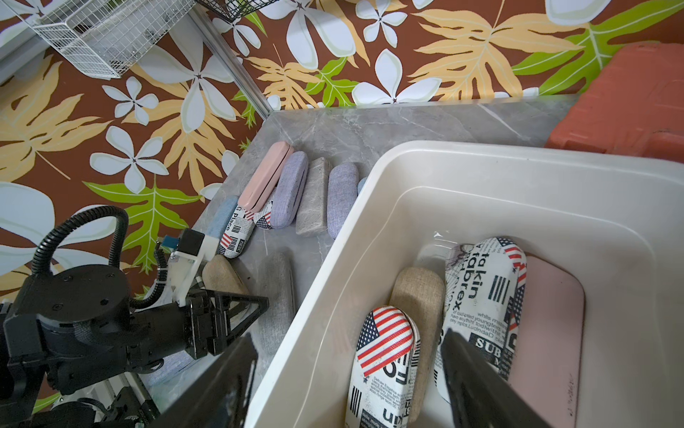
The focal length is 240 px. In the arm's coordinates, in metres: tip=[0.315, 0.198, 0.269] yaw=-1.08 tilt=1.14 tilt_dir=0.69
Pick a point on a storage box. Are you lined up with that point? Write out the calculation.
Storage box: pixel (590, 211)
Going straight down, the gripper lands at: (423, 383)
Error right in the image ≈ 0.162 m
Error up in the image ≈ 0.099 m
Image right, in the arm's axes = (cos(yaw), sin(yaw)) = (cos(-1.08), sin(-1.08)) = (0.471, -0.882)
Image up, in the arm's axes = (-sin(yaw), cos(yaw)) = (0.882, 0.471)
Move = error right × image right + error up × image up = 0.162 × (0.471, -0.882) + 0.099 × (0.882, 0.471) = (0.164, -0.096) m
New position = tip + move = (0.315, 0.198) + (0.164, -0.096) = (0.479, 0.102) m
Length of the move = √(0.164² + (-0.096)²) = 0.190 m
Lined up (within 0.02 m)? 0.190 ≥ 0.02, so no
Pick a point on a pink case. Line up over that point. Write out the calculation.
Pink case: pixel (262, 183)
Going straight down, the gripper lands at: (423, 383)
Error right in the image ≈ -0.257 m
Error up in the image ≈ 0.326 m
Image right, in the arm's axes = (cos(yaw), sin(yaw)) = (cos(-1.08), sin(-1.08)) = (0.471, -0.882)
Image up, in the arm's axes = (-sin(yaw), cos(yaw)) = (0.882, 0.471)
Move = error right × image right + error up × image up = -0.257 × (0.471, -0.882) + 0.326 × (0.882, 0.471) = (0.166, 0.380) m
New position = tip + move = (0.315, 0.198) + (0.166, 0.380) = (0.481, 0.578) m
Length of the move = √(0.166² + 0.380²) = 0.415 m
Already lined up (within 0.02 m)? 0.415 ≥ 0.02, so no
